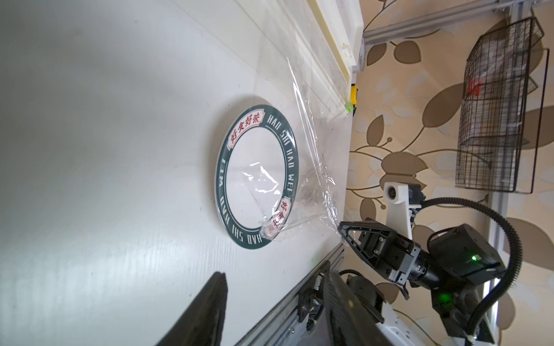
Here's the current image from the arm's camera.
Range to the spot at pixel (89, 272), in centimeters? Roughly 13.2 centimeters.
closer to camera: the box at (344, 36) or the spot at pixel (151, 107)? Closer: the spot at pixel (151, 107)
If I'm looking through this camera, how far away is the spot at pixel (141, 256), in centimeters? Estimated at 15.7 centimeters.
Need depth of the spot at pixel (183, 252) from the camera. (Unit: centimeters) Somewhere near 18.8 centimeters.
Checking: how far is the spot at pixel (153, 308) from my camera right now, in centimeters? I'd say 16.8 centimeters.
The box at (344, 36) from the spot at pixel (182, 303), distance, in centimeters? 39.5 centimeters
